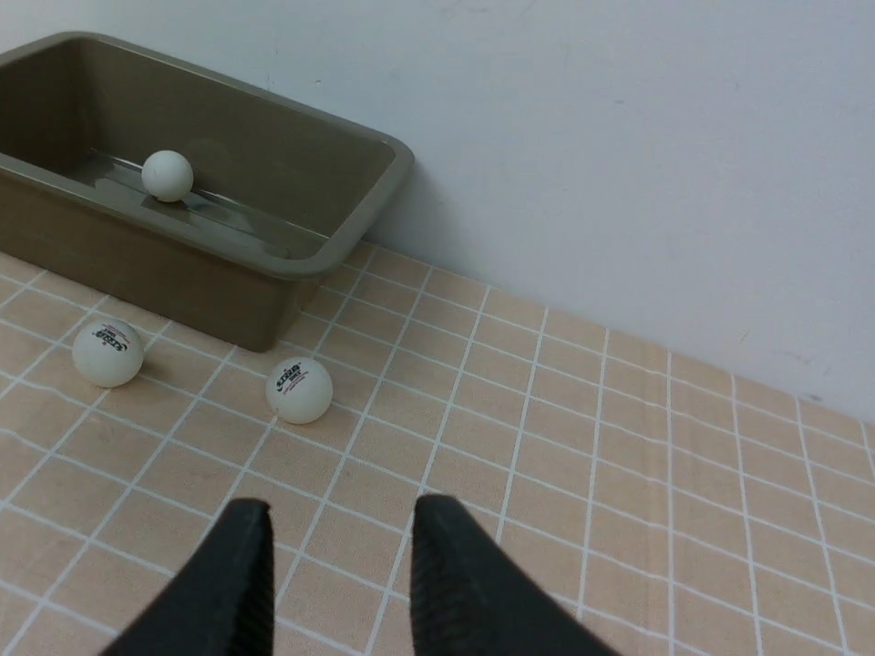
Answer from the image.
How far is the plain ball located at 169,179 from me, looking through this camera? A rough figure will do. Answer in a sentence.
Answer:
In camera coordinates, the plain ball located at 169,179 has a depth of 64 cm.
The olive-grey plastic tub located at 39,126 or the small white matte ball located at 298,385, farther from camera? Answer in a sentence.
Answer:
Of the two, the olive-grey plastic tub located at 39,126 and the small white matte ball located at 298,385, the farther is the olive-grey plastic tub.
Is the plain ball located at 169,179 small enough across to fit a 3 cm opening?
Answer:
no
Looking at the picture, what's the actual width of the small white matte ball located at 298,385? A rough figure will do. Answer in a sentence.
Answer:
Side to side, the width of the small white matte ball located at 298,385 is about 4 cm.
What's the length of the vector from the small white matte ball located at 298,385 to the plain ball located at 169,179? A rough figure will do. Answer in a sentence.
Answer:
The real-world distance between the small white matte ball located at 298,385 and the plain ball located at 169,179 is approximately 25 cm.
